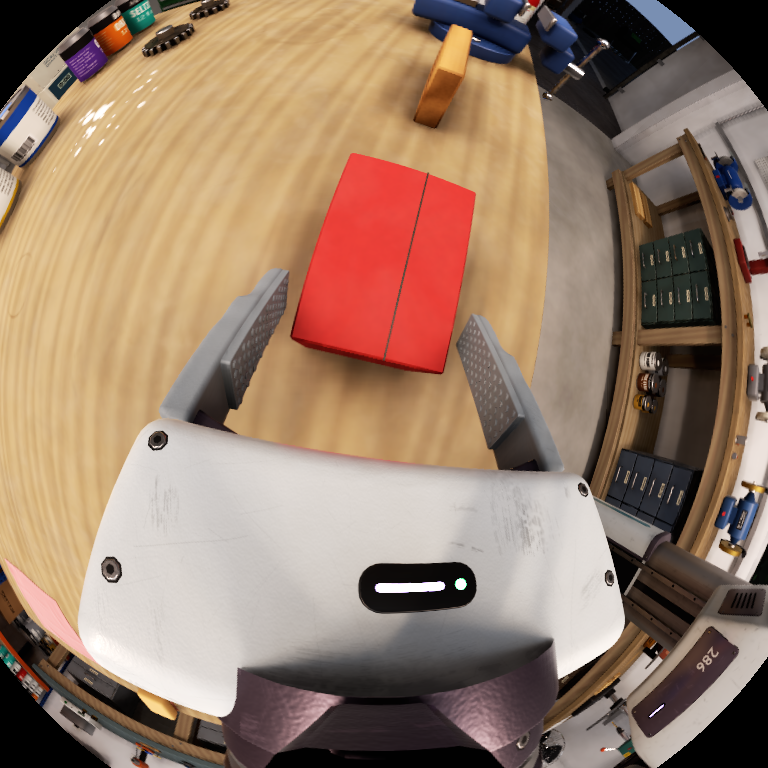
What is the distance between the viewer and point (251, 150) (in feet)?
0.546

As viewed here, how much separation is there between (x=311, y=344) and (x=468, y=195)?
0.396 feet

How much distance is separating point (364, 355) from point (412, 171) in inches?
4.19

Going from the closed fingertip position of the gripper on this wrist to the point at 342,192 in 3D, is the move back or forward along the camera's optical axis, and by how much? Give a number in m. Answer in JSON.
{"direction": "back", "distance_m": 0.021}

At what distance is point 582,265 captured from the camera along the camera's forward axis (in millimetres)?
1278

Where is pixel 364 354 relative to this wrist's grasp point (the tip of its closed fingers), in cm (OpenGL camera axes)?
(-0.7, -2.6, 1.2)

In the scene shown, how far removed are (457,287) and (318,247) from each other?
0.071 m

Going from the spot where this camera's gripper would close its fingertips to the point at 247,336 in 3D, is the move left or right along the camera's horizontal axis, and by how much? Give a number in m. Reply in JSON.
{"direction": "left", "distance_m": 0.042}

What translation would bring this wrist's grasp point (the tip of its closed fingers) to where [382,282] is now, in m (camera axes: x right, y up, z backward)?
(0.002, 0.008, 0.014)

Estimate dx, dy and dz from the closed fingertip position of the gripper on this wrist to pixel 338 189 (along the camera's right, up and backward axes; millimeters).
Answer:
(-21, 59, 21)

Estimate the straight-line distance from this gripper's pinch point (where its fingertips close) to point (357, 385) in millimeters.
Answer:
73

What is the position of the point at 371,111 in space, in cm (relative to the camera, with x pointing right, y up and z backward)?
(-1.2, 25.8, -18.1)

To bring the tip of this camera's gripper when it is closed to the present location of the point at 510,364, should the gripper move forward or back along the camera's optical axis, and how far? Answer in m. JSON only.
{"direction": "back", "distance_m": 0.028}

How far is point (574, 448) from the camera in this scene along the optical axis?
134.5 cm

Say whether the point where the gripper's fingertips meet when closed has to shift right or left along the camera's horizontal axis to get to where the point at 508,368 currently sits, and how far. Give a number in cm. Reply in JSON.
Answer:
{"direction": "right", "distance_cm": 5.4}

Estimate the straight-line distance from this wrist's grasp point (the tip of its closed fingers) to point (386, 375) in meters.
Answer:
0.070

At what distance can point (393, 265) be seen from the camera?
12.7 centimetres

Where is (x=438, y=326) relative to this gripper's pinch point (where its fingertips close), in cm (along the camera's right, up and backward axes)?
(2.9, -1.2, 0.7)

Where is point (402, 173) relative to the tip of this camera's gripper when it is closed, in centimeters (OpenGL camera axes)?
(1.2, 7.4, 1.7)

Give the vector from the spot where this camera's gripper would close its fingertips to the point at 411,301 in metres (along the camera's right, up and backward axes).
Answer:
(0.015, 0.000, 0.010)
